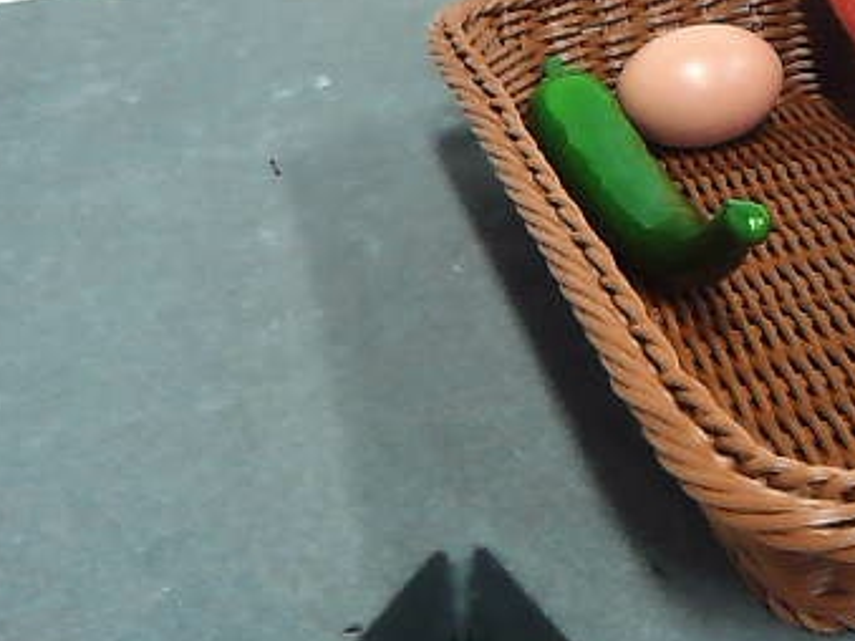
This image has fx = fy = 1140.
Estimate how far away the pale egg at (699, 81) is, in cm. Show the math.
Real size ≈ 4.6 cm
Edge pixels: (673, 28), (730, 141)
Size in the image = √((730 - 673)² + (141 - 28)²) = 127 px
Distance from the camera = focal length × real size / size in the image = 1140 × 4.6 / 127 = 41.3 cm
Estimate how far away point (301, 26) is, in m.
0.623
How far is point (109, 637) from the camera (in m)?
0.281
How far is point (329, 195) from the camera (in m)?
0.459
